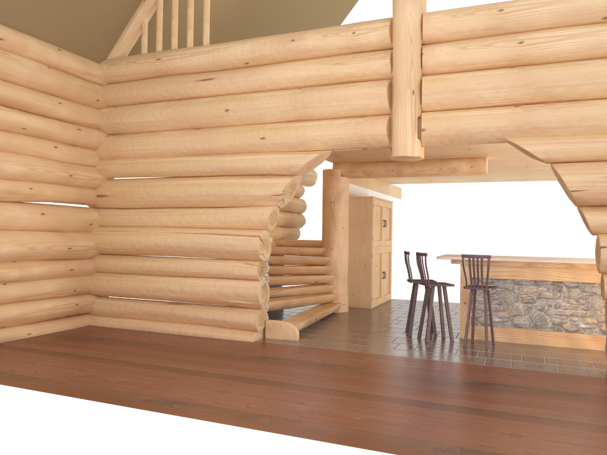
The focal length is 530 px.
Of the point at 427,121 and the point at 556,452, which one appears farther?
the point at 427,121

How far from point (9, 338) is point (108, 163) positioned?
10.2 feet

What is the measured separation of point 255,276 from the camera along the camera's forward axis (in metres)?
7.62

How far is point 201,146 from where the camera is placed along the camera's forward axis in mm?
8037

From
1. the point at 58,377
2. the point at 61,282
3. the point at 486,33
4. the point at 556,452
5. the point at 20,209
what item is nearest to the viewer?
the point at 556,452

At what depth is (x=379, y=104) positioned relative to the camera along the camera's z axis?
701cm

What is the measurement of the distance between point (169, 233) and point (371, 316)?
14.1 feet

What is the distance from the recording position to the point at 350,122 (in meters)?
7.14

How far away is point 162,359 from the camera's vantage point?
21.2 feet

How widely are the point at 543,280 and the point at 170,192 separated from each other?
579 centimetres

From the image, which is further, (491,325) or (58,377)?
(491,325)

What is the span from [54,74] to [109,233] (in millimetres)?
2564

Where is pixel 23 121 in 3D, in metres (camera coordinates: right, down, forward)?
(-3.94, -1.49, 7.39)

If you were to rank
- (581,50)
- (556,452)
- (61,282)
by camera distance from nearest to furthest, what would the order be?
(556,452), (581,50), (61,282)

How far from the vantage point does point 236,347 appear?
721cm

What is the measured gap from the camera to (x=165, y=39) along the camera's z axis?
962 cm

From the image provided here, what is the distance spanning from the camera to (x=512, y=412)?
15.4 feet

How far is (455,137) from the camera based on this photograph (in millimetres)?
6634

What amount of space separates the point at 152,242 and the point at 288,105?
9.89ft

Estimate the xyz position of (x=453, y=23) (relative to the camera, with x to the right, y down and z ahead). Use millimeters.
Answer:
(1902, -2577, 6652)

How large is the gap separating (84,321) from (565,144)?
7.54m

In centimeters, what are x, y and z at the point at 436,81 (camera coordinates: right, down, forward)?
(169, -186, 668)

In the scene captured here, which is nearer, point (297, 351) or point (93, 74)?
point (297, 351)
